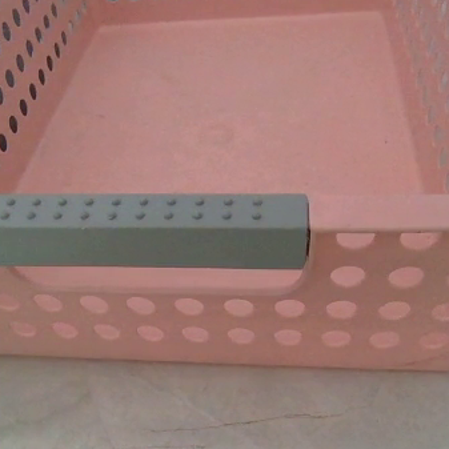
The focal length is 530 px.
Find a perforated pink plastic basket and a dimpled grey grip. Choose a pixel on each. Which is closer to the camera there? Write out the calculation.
Perforated pink plastic basket: pixel (188, 307), depth ≈ 15.1 cm
Dimpled grey grip: pixel (135, 229), depth ≈ 11.4 cm
Compare the depths: 11.4 < 15.1
Closer to the camera: dimpled grey grip
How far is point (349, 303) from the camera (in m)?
0.142
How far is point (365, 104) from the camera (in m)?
0.270
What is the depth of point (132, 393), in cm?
18.3
